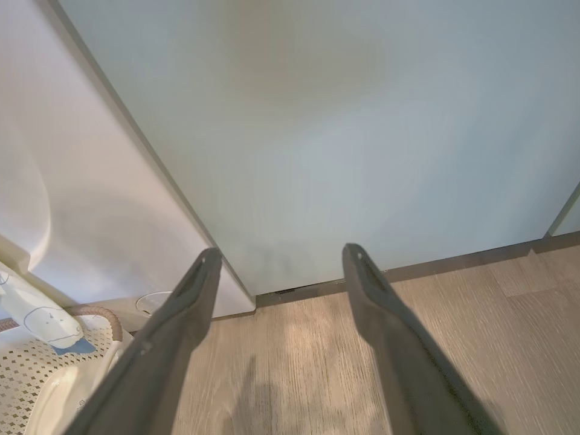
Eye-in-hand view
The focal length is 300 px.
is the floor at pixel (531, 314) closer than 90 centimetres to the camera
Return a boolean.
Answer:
true
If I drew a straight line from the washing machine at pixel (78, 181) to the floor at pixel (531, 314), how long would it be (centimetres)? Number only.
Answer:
59.8
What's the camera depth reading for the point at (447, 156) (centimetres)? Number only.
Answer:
27.5
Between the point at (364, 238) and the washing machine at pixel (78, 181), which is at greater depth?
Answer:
point at (364, 238)
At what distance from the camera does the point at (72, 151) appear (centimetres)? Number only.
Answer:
22.5
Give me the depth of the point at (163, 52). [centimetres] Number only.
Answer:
18.1
